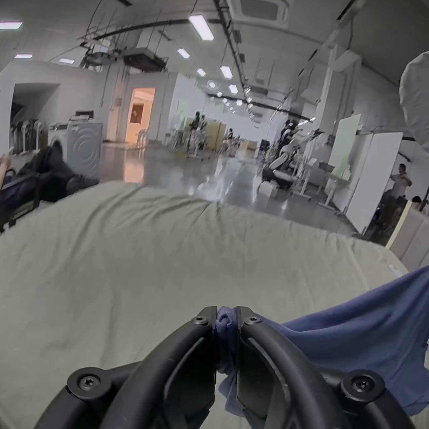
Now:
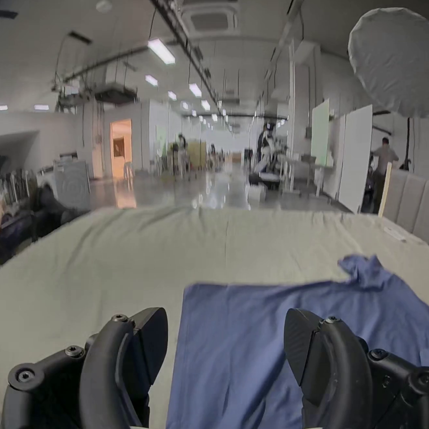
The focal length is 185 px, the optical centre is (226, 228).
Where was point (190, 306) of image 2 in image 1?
hidden
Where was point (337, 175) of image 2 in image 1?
[350, 190]
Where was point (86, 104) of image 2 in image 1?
[113, 64]
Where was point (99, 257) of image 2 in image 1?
[108, 248]
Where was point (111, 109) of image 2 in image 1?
[137, 74]
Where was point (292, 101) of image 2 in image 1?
[321, 105]
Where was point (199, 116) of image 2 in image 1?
[224, 97]
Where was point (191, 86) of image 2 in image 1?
[223, 67]
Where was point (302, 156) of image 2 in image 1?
[320, 163]
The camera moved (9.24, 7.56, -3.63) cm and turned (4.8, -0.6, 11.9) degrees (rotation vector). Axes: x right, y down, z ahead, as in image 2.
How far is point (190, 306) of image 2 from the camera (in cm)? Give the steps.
Match in image 1: hidden, so can't triangulate
Estimated depth ≈ 37.1 cm
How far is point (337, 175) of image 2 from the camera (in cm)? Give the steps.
Match in image 1: (350, 190)
Lens distortion: too large to triangulate
Estimated depth ≈ 324.3 cm
